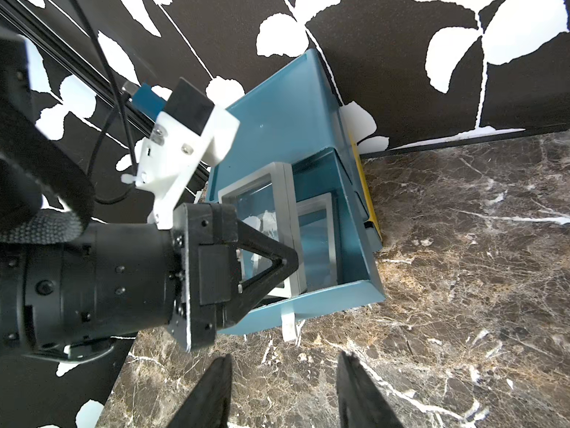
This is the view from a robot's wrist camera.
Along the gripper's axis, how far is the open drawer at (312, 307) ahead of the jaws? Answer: 4.6 in
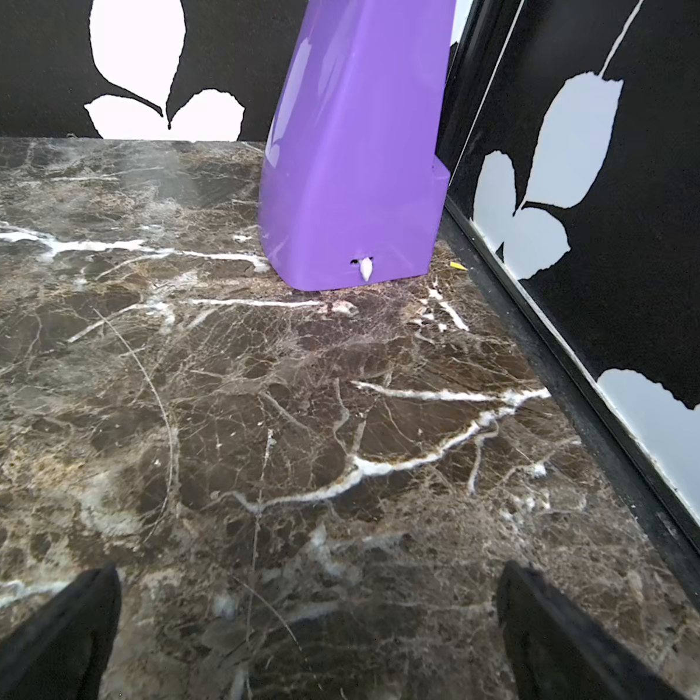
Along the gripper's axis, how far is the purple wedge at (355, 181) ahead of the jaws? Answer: 6.3 in
